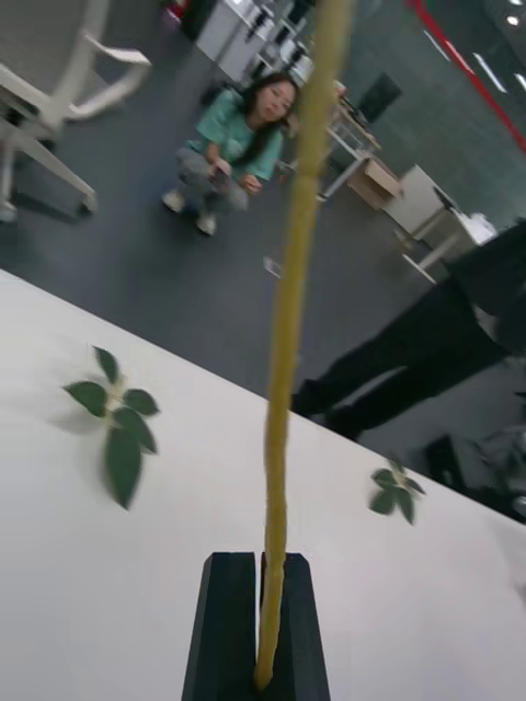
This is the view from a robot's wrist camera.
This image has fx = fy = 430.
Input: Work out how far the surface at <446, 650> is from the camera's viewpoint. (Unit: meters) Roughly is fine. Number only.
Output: 0.54
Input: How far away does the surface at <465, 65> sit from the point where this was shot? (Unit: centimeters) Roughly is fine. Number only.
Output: 428
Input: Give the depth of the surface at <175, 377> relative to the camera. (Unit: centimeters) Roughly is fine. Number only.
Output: 52
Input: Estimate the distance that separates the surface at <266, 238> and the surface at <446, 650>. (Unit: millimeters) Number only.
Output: 2501
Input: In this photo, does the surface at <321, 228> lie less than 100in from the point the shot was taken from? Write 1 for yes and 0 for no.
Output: 0
